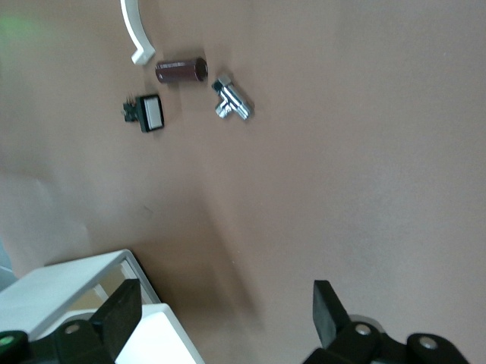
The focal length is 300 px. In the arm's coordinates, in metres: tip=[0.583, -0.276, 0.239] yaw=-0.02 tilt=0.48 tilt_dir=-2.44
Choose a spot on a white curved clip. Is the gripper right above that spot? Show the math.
White curved clip: pixel (146, 51)
Where the gripper would land: (307, 162)
Offset right in the picture ≈ -0.216 m
Offset up in the picture ≈ 0.136 m
Picture right, in the arm's axes = (cos(yaw), sin(yaw)) = (cos(-0.02), sin(-0.02)) = (1.000, -0.020)
Picture up, in the arm's axes = (-sin(yaw), cos(yaw)) = (0.020, 1.000)
Move = offset right × picture right + offset up × picture up = -0.216 × (1.000, -0.020) + 0.136 × (0.020, 1.000) = (-0.213, 0.140) m
Target = tip + move = (0.583, -0.276) + (-0.213, 0.140) = (0.370, -0.136) m
Distance to move = √((-0.213)² + 0.140²) = 0.255 m
Lined up (within 0.02 m)? 0.255 ≥ 0.02, so no
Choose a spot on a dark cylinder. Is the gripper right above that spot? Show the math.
Dark cylinder: pixel (191, 70)
Where the gripper would land: (307, 162)
Offset right in the picture ≈ -0.144 m
Offset up in the picture ≈ 0.112 m
Picture right, in the arm's axes = (cos(yaw), sin(yaw)) = (cos(-0.02), sin(-0.02)) = (1.000, -0.020)
Picture up, in the arm's axes = (-sin(yaw), cos(yaw)) = (0.020, 1.000)
Move = offset right × picture right + offset up × picture up = -0.144 × (1.000, -0.020) + 0.112 × (0.020, 1.000) = (-0.142, 0.115) m
Target = tip + move = (0.583, -0.276) + (-0.142, 0.115) = (0.441, -0.161) m
Distance to move = √((-0.142)² + 0.115²) = 0.183 m
Lined up (within 0.02 m)? 0.183 ≥ 0.02, so no
